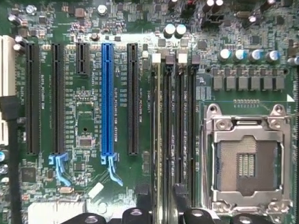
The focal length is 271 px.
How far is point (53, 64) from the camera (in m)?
0.214
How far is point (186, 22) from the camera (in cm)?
22.5
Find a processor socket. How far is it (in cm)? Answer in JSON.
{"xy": [248, 161], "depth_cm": 22.6}
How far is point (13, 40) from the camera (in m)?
0.215
